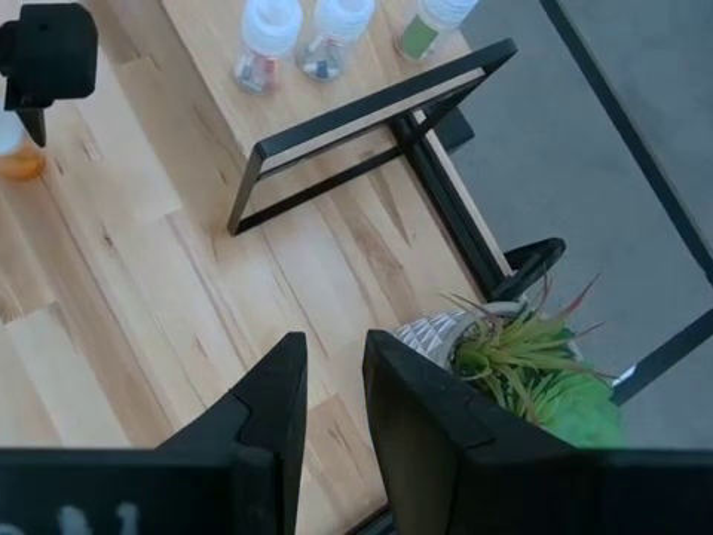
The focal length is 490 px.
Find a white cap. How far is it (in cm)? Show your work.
Pixel: (274, 42)
Opposite edges: (242, 28), (299, 28)
Apparent size = 299 - 242 = 57 px
Real size ≈ 3.1 cm
Depth = focal length × real size / apparent size = 490 × 3.1 / 57 = 26.6 cm
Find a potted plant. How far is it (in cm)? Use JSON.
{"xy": [501, 344], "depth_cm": 31.5}
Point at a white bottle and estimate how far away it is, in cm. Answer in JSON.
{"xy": [412, 45], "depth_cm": 33.4}
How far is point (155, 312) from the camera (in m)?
0.421
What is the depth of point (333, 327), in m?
0.453
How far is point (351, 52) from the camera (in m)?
0.315
